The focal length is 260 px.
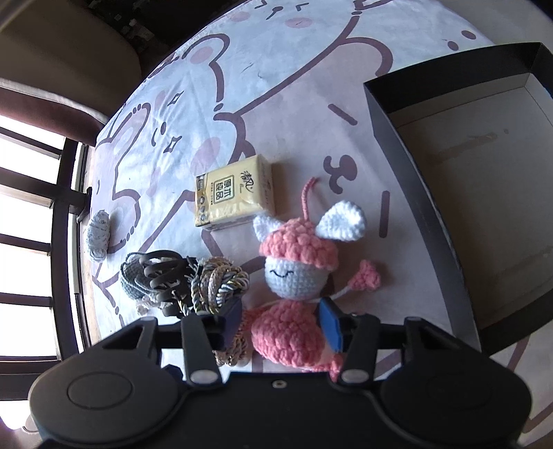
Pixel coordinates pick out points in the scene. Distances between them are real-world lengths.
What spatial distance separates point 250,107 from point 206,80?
124 millimetres

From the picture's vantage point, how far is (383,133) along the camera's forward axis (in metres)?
0.157

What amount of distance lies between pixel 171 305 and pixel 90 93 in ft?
2.081

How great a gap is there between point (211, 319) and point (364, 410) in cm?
7.2

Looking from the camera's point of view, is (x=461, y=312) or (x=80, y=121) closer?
(x=461, y=312)

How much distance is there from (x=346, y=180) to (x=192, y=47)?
403 mm

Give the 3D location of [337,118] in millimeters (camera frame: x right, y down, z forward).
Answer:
(52, -113, 217)

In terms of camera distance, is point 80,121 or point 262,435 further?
point 80,121

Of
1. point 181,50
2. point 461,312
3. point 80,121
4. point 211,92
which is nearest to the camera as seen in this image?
point 461,312

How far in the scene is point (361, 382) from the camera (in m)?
0.053

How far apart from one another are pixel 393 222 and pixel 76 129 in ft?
2.304

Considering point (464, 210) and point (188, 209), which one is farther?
point (188, 209)

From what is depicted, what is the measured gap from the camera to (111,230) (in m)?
0.363

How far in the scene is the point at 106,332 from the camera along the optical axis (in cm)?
34.9

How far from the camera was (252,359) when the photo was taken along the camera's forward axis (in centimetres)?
21.7

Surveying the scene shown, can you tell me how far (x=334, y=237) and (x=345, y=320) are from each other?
0.072 metres

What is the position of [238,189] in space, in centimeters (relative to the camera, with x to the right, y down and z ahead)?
(-3.7, -4.3, 21.7)

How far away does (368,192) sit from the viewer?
0.196 meters

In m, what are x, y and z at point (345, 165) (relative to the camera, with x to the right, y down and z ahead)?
(0.054, -0.062, 0.207)

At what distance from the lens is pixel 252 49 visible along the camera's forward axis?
0.950ft

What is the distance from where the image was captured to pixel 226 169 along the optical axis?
8.99 inches

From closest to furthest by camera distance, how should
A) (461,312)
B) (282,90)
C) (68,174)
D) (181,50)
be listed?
(461,312) → (282,90) → (181,50) → (68,174)

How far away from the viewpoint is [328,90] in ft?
0.741
